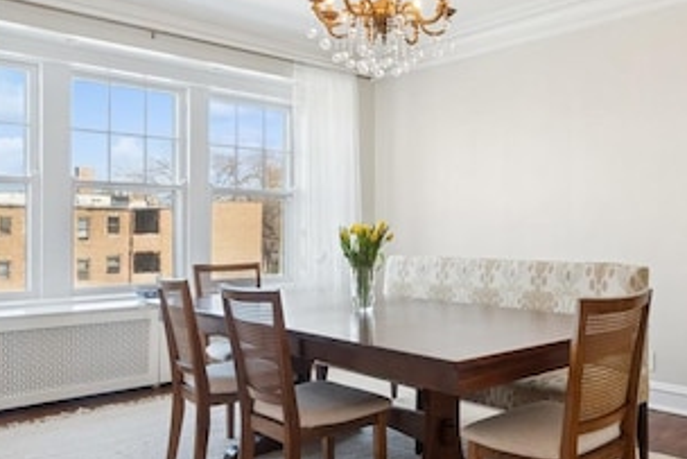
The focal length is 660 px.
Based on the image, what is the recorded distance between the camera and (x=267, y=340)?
94.9 inches

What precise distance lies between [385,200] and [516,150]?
5.09 ft

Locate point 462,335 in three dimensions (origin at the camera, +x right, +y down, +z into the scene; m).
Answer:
(0.44, 0.38, 2.37)

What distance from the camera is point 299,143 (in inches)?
219

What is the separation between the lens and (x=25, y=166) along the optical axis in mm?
4625

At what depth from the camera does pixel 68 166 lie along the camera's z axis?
4743mm

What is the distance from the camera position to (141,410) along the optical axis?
4.31 metres

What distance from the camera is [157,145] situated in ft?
16.9

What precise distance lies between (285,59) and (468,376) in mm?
4059

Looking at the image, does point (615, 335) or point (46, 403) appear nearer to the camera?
point (615, 335)

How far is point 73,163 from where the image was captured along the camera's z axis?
4776mm

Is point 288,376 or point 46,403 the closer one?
point 288,376

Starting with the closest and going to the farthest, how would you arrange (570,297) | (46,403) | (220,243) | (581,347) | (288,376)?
(581,347)
(288,376)
(570,297)
(46,403)
(220,243)

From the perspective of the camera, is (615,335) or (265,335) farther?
(265,335)

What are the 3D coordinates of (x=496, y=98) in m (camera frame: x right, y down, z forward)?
(1.17, -0.99, 4.88)

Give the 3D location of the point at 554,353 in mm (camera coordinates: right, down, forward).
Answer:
(720, 422, 2153)

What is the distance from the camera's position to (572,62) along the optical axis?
4298 millimetres

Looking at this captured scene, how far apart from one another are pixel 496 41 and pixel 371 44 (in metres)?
2.11

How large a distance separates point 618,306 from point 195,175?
12.7ft

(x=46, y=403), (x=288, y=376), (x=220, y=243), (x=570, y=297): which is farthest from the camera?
(x=220, y=243)

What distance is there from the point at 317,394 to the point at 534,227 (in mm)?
2449

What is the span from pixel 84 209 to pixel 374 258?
2.54m

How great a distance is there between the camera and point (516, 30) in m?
4.65
